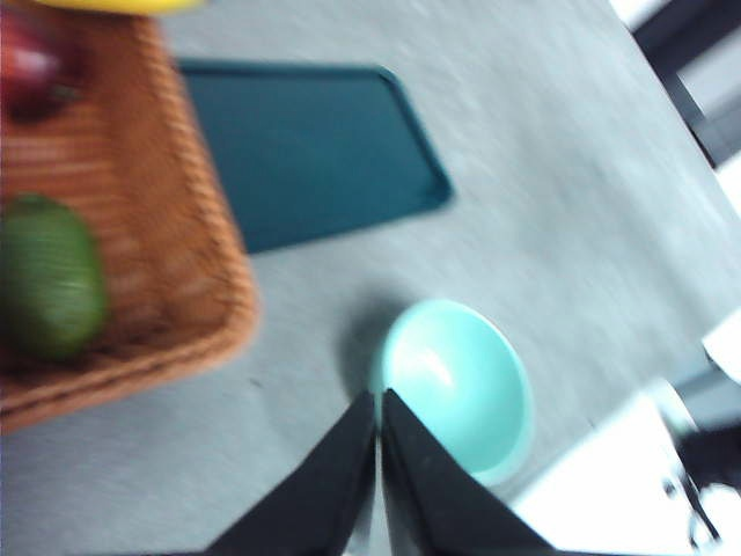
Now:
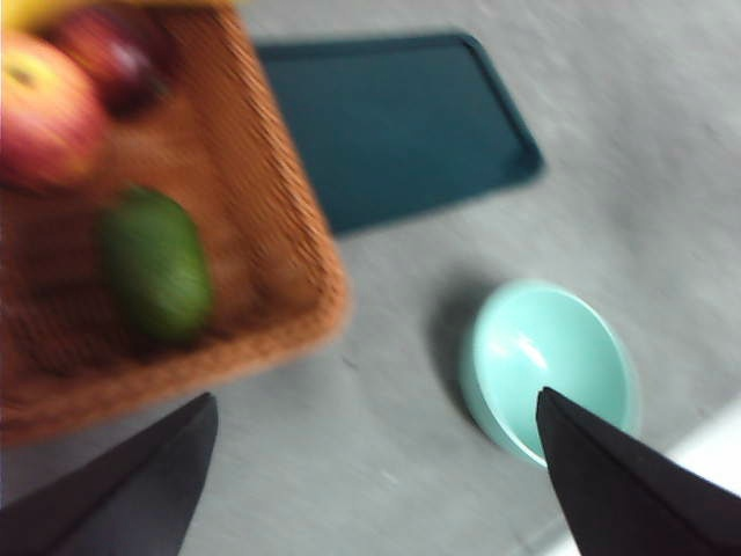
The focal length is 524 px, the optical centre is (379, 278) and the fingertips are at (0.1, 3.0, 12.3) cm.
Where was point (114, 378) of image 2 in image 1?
out of view
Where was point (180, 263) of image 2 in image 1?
[70, 275]
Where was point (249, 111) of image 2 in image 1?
[161, 123]
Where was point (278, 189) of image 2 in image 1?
[186, 201]
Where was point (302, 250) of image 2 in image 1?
[210, 266]
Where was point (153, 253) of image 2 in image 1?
[40, 263]
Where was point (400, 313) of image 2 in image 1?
[311, 331]
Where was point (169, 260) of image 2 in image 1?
[58, 272]
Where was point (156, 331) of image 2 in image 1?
[38, 349]
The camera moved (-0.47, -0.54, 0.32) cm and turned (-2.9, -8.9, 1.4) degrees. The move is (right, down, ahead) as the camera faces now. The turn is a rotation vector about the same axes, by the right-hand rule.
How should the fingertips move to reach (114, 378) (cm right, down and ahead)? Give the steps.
Match in image 1: out of view, so can't triangulate
Depth ≈ 25.7 cm
Right of the camera = (x - centre x) · depth / focal length = (114 - 379) · 25.7 / 524 = -13.0 cm
Down from the camera = (y - centre y) · depth / focal length = (378 - 278) · 25.7 / 524 = 4.9 cm
From the fingertips = (right, down, depth) - fingertips = (-13.0, 4.9, 25.7) - (0.1, 3.0, 12.3) = (-13.1, 1.9, 13.4) cm
If I closed now, would that point be between the fingertips? no
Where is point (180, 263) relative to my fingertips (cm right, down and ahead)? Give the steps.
Match in image 1: (70, 275)
Lens distortion: small
With the camera's turn undone = (70, 275) rotated by (2.9, 8.9, -1.4) degrees = (171, 256)
Disparity in x = 171 - 180 = -9 px, too small to triangulate
Depth ≈ 26.9 cm
Right of the camera = (x - centre x) · depth / focal length = (180 - 379) · 26.9 / 524 = -10.2 cm
Down from the camera = (y - centre y) · depth / focal length = (263 - 278) · 26.9 / 524 = -0.8 cm
From the fingertips = (right, down, depth) - fingertips = (-10.2, -0.8, 26.9) - (0.1, 3.0, 12.3) = (-10.3, -3.8, 14.6) cm
If I closed now, would that point be between the fingertips? no
